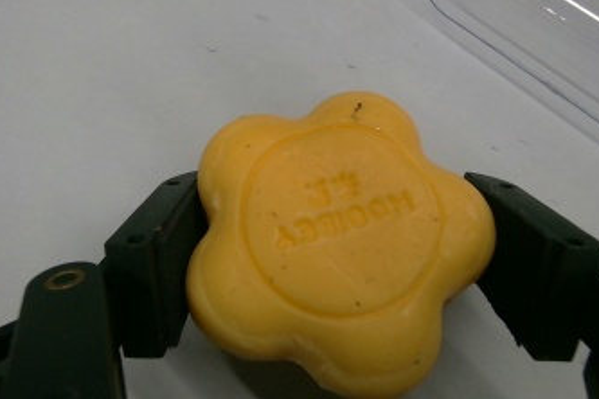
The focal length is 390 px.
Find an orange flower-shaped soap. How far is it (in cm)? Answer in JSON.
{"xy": [349, 239], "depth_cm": 6.4}
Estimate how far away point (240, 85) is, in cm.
12.8
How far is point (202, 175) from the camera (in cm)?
7.5
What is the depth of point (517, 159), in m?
0.122
